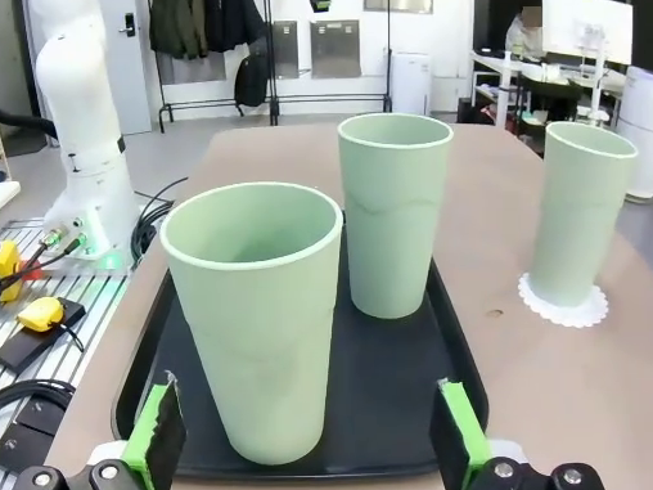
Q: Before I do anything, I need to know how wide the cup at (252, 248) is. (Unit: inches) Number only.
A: 2.8
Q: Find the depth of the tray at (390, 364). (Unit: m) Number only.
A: 0.346
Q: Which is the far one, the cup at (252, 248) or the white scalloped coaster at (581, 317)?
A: white scalloped coaster
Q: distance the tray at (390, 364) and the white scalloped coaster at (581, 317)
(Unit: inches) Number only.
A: 7.8
